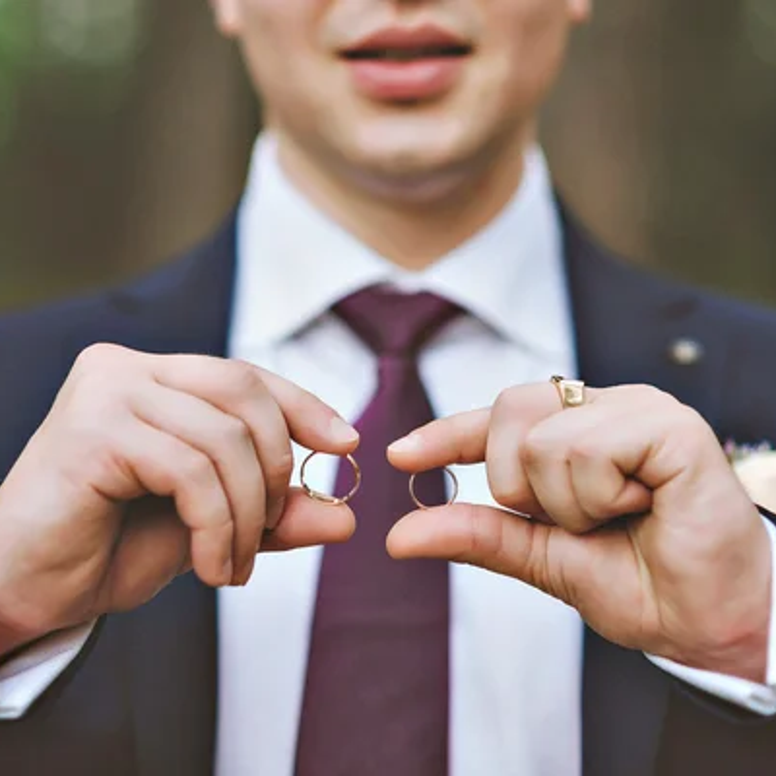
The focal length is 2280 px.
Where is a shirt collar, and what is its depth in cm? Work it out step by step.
Location: (344, 266)
Opposite edges: (239, 255), (565, 274)
Size in the image = √((565 - 239)² + (274 - 255)²) = 327 px
Actual size ≈ 14.8 cm
Distance from the camera = focal length × actual size / size in the image = 2280 × 14.8 / 327 = 103.2 cm
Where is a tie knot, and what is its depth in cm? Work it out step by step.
Location: (394, 319)
Opposite edges: (336, 313), (460, 313)
Size in the image = 460 - 336 = 124 px
Actual size ≈ 5.5 cm
Distance from the camera = focal length × actual size / size in the image = 2280 × 5.5 / 124 = 101.1 cm
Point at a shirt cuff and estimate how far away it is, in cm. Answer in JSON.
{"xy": [18, 670], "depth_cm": 85.3}
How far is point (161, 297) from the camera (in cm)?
104.7
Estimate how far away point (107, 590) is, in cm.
83.3
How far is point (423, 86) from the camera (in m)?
0.992
